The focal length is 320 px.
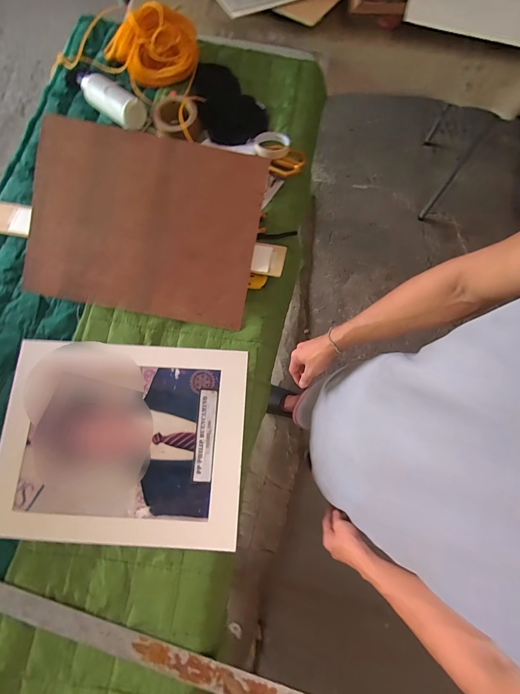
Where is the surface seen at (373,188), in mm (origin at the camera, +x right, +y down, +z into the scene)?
(600, -837, 1640)

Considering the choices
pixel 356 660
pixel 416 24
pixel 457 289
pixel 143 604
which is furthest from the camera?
pixel 356 660

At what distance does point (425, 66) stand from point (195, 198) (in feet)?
2.67

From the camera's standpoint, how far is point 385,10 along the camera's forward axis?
799mm

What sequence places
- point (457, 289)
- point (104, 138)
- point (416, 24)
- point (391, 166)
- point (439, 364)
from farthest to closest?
point (391, 166) > point (416, 24) > point (104, 138) > point (457, 289) > point (439, 364)

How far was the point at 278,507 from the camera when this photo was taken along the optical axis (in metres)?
1.25

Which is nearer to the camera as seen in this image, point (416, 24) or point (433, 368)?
point (433, 368)

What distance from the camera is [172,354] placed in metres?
0.65

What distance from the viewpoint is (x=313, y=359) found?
1.828 ft

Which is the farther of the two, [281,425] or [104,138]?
[281,425]

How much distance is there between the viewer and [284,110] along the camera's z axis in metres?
0.80

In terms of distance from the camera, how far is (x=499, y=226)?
1.58m

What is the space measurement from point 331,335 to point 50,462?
1.853 ft

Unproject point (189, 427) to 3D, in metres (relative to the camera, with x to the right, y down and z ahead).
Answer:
(-0.135, 0.154, 0.620)

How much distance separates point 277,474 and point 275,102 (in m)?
1.24

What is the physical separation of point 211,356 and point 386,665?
1.29m

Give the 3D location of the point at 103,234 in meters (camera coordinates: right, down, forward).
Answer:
(-0.313, -0.228, 0.637)

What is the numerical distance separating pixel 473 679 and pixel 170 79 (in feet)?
3.96

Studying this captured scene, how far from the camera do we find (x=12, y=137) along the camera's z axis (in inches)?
71.43

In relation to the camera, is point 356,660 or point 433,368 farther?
point 356,660

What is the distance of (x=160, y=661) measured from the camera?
529 mm

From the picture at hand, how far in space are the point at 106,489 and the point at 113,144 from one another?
64.9 cm

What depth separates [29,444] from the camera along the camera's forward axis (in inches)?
24.00
